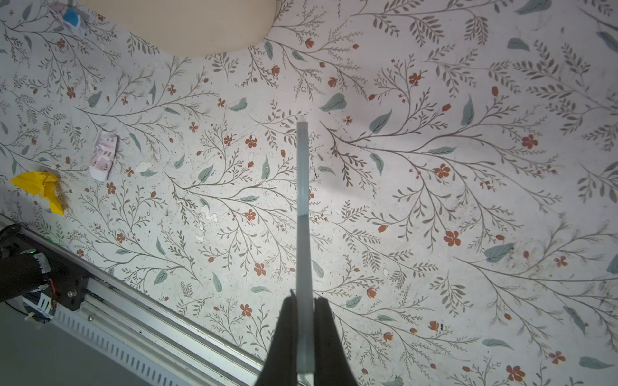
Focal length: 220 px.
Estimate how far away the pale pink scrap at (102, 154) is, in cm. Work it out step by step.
True span ≈ 7.5 cm
Edge pixels: (96, 180), (109, 132)
Apparent span = sqrt((109 - 96)^2 + (180 - 132)^2) = 50 px
Distance from the camera = focal length * true span / apparent span = 220 * 7.5 / 50 = 33.0 cm
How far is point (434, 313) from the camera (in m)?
0.266
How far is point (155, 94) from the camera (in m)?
0.326
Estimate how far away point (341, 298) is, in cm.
28.8
